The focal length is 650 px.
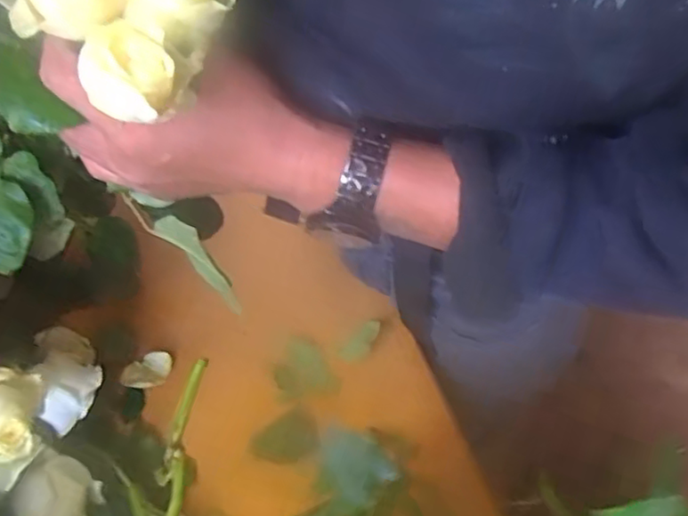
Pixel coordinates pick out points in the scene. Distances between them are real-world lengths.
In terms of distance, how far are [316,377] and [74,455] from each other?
0.611ft

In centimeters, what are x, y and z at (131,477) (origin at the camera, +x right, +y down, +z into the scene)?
(-15.1, 15.6, 46.3)

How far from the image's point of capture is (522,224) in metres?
0.29

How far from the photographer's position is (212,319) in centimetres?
55.6

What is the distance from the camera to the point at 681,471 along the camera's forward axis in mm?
1202

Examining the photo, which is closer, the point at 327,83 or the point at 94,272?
the point at 327,83

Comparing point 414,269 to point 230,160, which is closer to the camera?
point 230,160

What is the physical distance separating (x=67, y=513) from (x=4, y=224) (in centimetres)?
20.2

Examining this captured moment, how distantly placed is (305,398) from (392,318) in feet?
0.33

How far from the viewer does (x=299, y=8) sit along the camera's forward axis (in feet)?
0.96

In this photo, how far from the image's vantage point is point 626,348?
1.33 metres

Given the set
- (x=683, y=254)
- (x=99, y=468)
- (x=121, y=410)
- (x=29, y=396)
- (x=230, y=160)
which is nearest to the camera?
(x=683, y=254)

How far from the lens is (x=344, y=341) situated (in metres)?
0.55

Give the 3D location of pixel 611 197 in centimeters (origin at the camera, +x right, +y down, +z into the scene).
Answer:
(12.2, -2.7, 29.5)

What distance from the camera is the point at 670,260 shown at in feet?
0.94

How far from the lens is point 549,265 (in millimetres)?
306

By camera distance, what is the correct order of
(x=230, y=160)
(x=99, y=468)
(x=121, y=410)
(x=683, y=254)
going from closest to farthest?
(x=683, y=254) < (x=230, y=160) < (x=99, y=468) < (x=121, y=410)

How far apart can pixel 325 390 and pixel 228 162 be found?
258 millimetres

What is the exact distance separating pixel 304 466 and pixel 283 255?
181mm

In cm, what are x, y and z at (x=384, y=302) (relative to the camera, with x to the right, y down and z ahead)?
(3.6, 3.9, 55.9)

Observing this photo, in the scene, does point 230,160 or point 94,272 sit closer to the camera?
point 230,160

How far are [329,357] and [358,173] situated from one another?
0.25 meters

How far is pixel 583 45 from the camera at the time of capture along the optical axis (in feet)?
0.67
